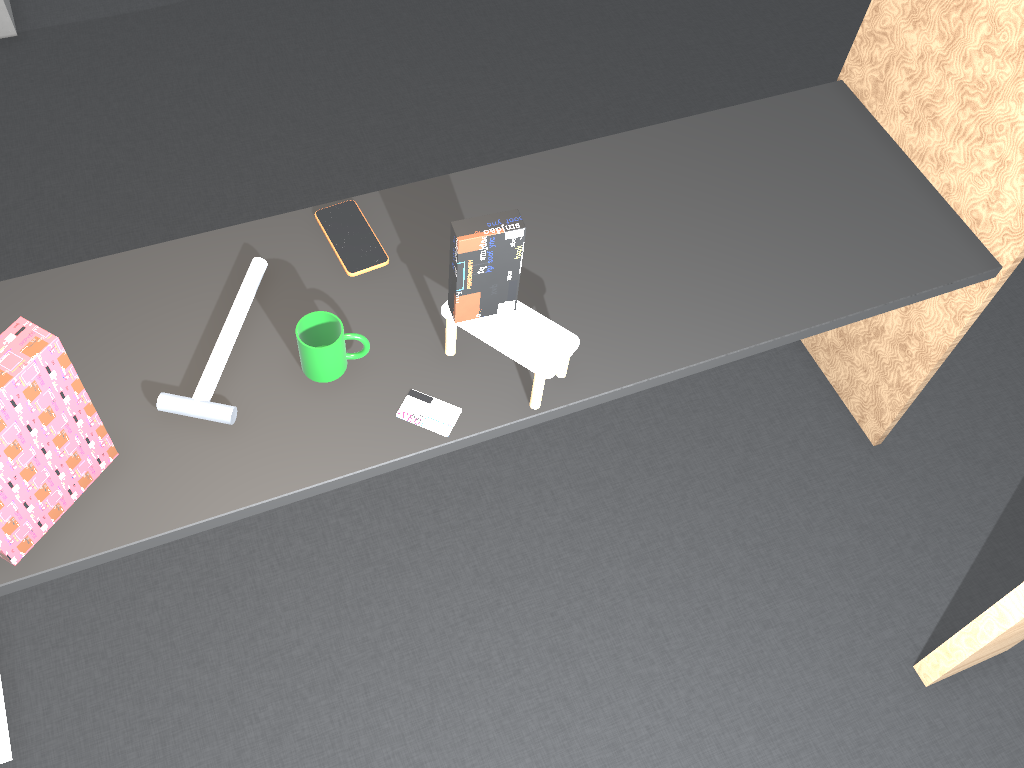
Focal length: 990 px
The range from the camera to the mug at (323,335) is 151 cm.
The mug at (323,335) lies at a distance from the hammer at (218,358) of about 16 cm.
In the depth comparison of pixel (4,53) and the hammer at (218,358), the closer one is the hammer at (218,358).
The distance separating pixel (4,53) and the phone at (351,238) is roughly 171 cm.
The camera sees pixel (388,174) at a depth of 259 cm.
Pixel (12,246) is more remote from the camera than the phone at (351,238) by 72 cm.
